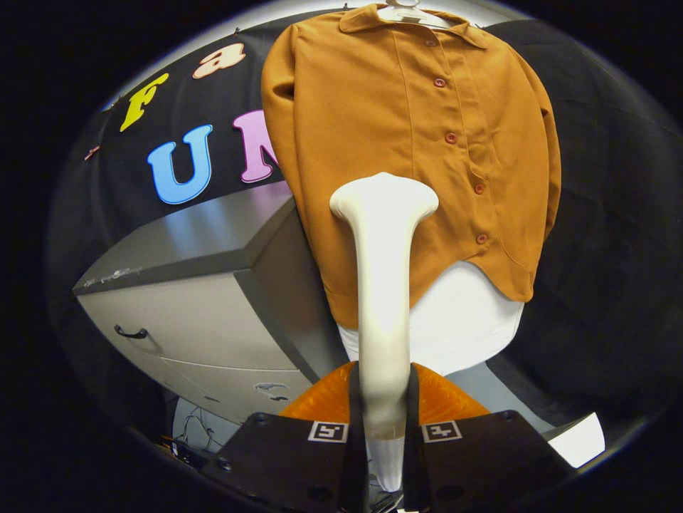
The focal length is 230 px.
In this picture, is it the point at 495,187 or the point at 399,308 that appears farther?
the point at 495,187

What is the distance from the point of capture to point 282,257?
22.5 cm

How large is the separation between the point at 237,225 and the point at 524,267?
393 mm

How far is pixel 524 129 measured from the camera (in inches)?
8.21

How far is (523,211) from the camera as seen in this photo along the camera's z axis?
0.26m

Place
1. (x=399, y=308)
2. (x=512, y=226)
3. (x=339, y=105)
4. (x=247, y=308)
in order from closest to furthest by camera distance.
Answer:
(x=399, y=308)
(x=247, y=308)
(x=339, y=105)
(x=512, y=226)

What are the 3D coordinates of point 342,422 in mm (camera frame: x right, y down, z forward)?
(-4, 75, 71)

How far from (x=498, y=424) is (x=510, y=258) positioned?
0.31 meters

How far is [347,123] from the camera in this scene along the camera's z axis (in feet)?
0.76

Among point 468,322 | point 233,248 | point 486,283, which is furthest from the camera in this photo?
point 468,322

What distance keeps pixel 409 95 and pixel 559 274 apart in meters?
0.76

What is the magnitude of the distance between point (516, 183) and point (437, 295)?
22.4 cm

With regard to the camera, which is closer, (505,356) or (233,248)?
(233,248)

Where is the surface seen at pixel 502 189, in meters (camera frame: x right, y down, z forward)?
(0.214, -0.111, 0.251)

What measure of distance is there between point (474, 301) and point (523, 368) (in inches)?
31.75

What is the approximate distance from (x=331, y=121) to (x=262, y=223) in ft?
0.54

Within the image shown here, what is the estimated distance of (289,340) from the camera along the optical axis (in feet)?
0.71

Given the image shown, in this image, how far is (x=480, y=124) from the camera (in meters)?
0.22

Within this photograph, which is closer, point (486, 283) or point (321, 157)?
point (321, 157)

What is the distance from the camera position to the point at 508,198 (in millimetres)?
254

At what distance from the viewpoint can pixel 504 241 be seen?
273mm

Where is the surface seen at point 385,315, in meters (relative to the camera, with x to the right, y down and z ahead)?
(0.023, 0.037, 0.121)

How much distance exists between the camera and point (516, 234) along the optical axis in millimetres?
269
